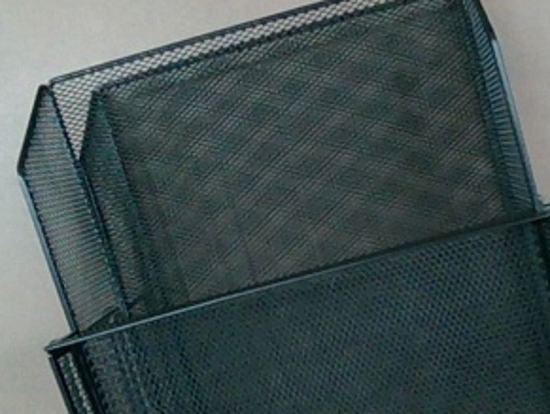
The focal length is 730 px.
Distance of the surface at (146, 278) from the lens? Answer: 49.7 cm
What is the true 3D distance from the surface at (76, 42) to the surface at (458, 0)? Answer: 24.8 cm
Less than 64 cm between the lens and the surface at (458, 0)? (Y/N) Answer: Y
